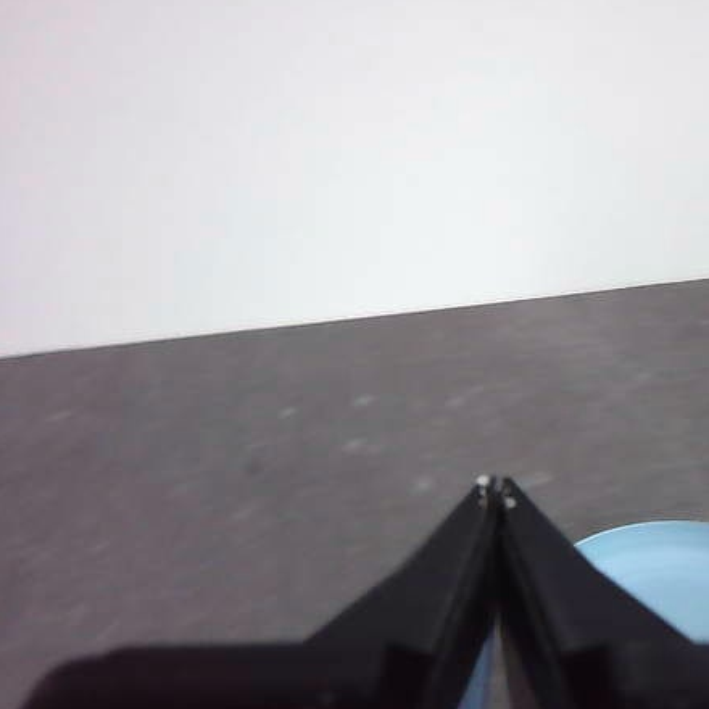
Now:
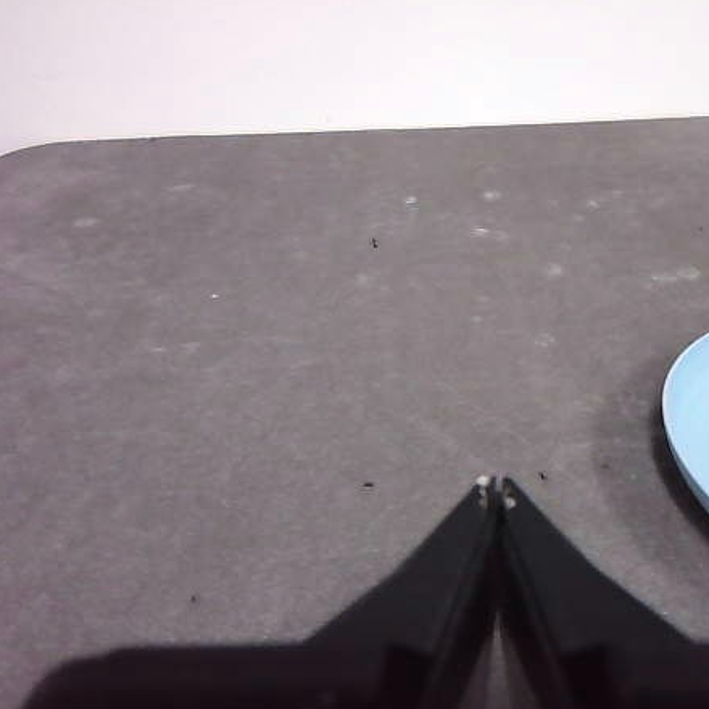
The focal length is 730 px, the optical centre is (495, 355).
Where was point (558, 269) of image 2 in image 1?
[426, 483]
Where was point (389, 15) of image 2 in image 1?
[259, 232]
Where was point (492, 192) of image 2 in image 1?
[363, 397]
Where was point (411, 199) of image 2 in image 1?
[287, 410]
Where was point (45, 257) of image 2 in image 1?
out of view
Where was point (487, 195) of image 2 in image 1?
[358, 401]
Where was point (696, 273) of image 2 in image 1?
[547, 476]
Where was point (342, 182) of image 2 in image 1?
[220, 396]
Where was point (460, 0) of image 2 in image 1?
[324, 217]
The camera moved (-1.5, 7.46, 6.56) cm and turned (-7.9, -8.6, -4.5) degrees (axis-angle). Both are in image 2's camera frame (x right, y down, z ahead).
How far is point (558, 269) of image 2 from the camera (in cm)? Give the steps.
Same point in image 1: (426, 483)
Lens distortion: small
Corrected for the turn = (426, 483) rotated by (7.9, 8.6, 4.5) degrees = (530, 379)
Shift in y = 379 - 269 = 110 px
Pixels from centre = 379 - 355 = 24 px
Depth = (focal length · move down - pixels from centre · move ahead) / shift = (730 · 7.46 - 24 · 6.56) / 110 = (5445.8 - 157.44) / 110 = 5288.36 / 110 = 48.1 cm
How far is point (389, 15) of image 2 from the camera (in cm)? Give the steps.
Same point in image 1: (259, 232)
Lens distortion: small
Corrected for the turn = (259, 232) rotated by (7.9, 8.6, 4.5) degrees = (384, 118)
Shift in y = 118 - 15 = 103 px
Pixels from centre = 118 - 355 = -237 px
Depth = (focal length · move down - pixels from centre · move ahead) / shift = (730 · 7.46 - (-237) · 6.56) / 103 = (5445.8 - (-1554.72)) / 103 = 7000.52 / 103 = 68.0 cm
